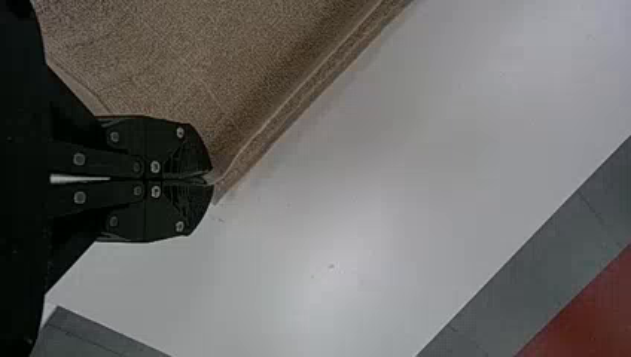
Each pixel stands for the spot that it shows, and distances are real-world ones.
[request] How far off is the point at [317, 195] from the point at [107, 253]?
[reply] Around 0.174 m.
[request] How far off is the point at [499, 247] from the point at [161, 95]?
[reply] Around 0.344 m.
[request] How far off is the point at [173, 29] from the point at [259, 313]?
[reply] Around 0.246 m.
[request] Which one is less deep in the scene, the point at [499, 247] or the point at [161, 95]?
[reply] The point at [161, 95] is closest.
